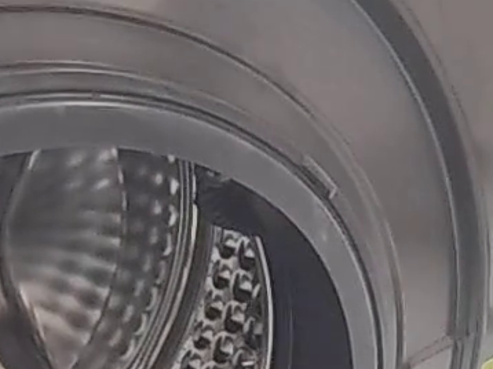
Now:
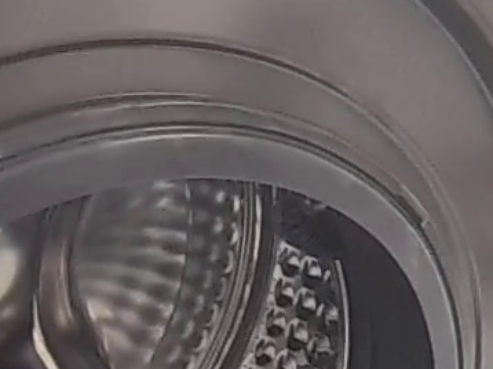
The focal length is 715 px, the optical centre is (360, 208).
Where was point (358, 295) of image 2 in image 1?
[278, 272]
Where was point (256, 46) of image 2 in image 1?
[146, 12]
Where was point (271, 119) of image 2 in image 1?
[163, 87]
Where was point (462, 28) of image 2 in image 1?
out of view
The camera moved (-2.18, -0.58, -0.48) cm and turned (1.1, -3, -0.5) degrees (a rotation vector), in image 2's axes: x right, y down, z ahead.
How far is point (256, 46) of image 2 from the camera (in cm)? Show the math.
In image 1: (146, 12)
Lens distortion: too large to triangulate
Estimated depth ≈ 22.0 cm
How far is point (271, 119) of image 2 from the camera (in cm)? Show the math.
In image 1: (163, 87)
Lens distortion: too large to triangulate
Estimated depth ≈ 22.7 cm
